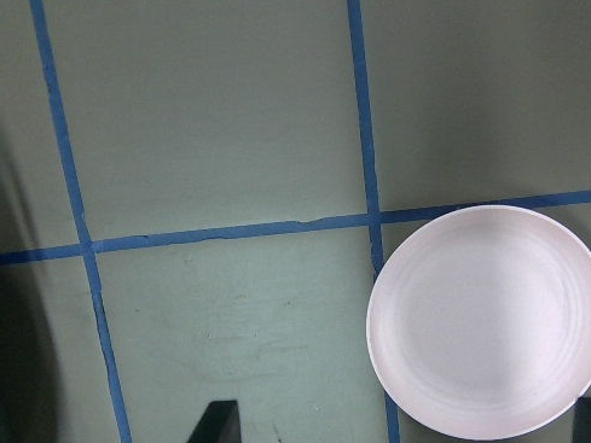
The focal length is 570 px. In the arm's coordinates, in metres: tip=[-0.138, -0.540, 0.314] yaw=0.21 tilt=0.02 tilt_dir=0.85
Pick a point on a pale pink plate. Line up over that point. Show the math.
Pale pink plate: at (491, 315)
Spot straight below the gripper: (382, 249)
Offset right in the image ≈ 0.091 m
Offset up in the image ≈ -0.057 m
Image right, in the arm's axes = (cos(yaw), sin(yaw)) = (cos(0.21), sin(0.21)) = (0.978, 0.208)
Image up, in the arm's axes = (-sin(yaw), cos(yaw)) = (-0.208, 0.978)
Move = offset right × image right + offset up × image up = 0.091 × (0.978, 0.208) + (-0.057) × (-0.208, 0.978) = (0.101, -0.037) m
Goal = tip + move = (-0.138, -0.540) + (0.101, -0.037) = (-0.037, -0.577) m
Length of the move = √(0.101² + (-0.037)²) = 0.108 m
Already lined up (within 0.02 m)? 0.108 ≥ 0.02, so no
